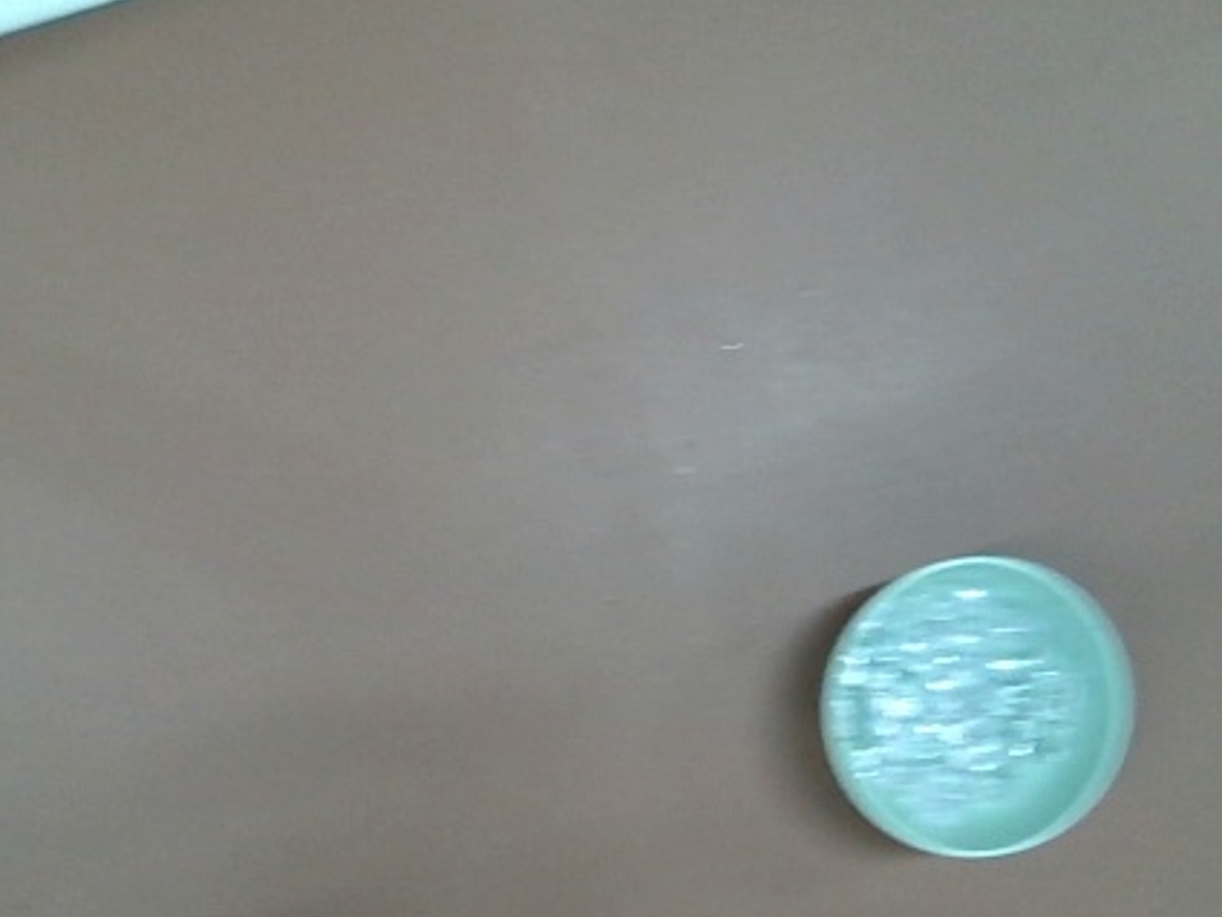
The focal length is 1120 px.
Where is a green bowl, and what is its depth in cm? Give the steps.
Location: (978, 690)
Endpoints: (822, 706), (1131, 706)
Apparent span = 1131 − 822 = 309 px
Physical span ≈ 13.8 cm
Distance from the camera = focal length × physical span ÷ apparent span = 1120 × 13.8 ÷ 309 = 50.0 cm
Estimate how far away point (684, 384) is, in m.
0.536
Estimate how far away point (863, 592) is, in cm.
54.3
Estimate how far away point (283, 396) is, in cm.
52.9
